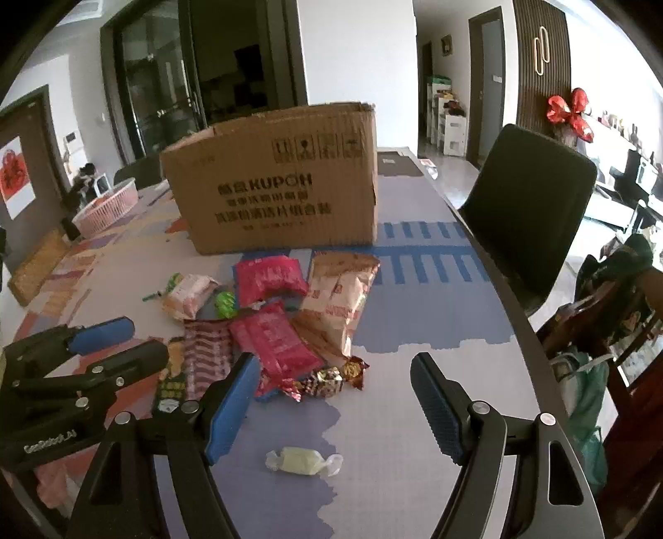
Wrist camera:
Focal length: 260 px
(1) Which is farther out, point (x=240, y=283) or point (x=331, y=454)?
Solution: Point (x=240, y=283)
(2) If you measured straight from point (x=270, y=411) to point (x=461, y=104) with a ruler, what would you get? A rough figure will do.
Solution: About 396 cm
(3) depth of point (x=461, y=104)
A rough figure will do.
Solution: About 256 cm
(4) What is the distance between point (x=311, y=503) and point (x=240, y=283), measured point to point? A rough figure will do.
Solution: About 19 cm
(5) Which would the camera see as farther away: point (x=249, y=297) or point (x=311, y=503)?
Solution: Point (x=249, y=297)
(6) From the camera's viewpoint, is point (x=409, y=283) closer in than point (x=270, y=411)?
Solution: No
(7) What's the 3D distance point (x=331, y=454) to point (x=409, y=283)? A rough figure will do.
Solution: About 17 cm
